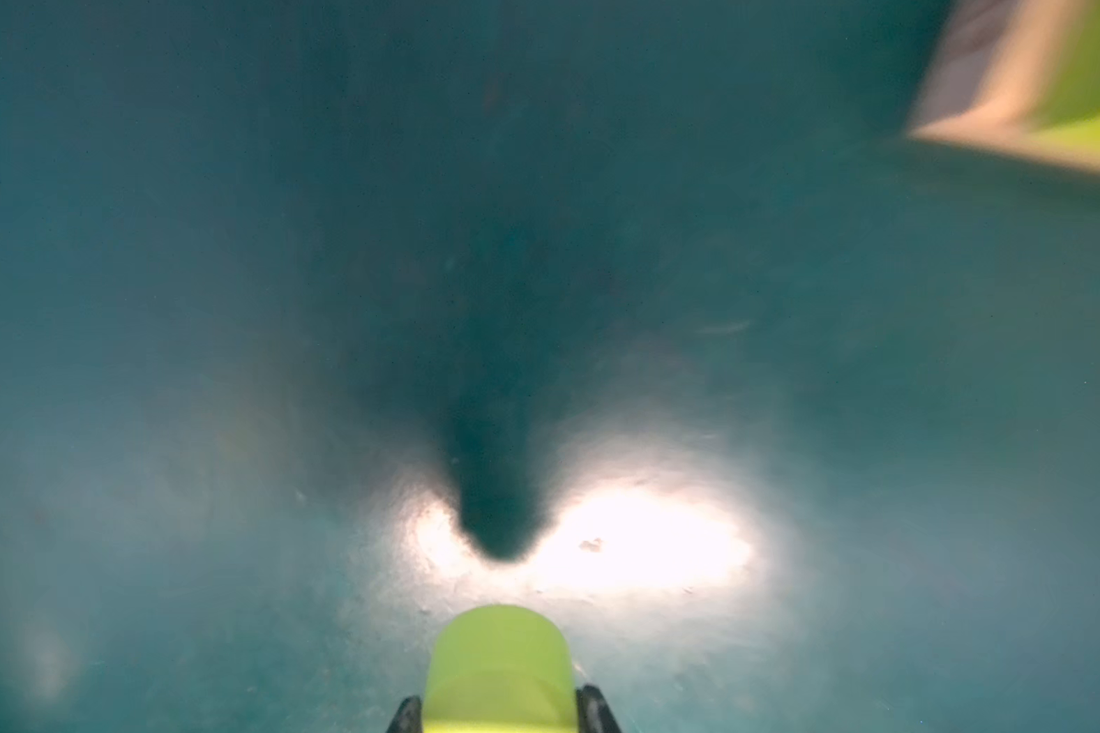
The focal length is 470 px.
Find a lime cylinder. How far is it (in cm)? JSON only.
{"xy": [501, 708], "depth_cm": 8.7}
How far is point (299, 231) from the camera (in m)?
0.102
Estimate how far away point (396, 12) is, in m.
0.088
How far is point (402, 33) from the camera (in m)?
0.089
